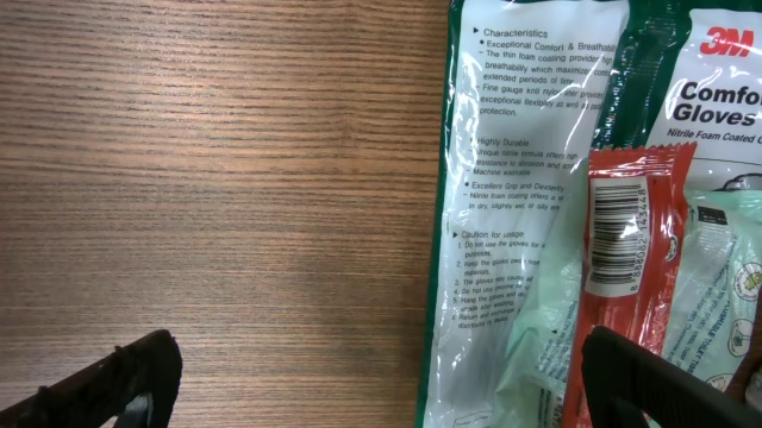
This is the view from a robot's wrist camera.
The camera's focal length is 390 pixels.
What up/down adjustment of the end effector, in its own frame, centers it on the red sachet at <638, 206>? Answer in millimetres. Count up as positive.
+32
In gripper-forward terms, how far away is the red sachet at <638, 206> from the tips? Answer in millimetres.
17
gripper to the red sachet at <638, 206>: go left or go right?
right
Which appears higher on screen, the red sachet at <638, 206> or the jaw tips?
the red sachet at <638, 206>
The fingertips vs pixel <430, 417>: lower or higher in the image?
higher
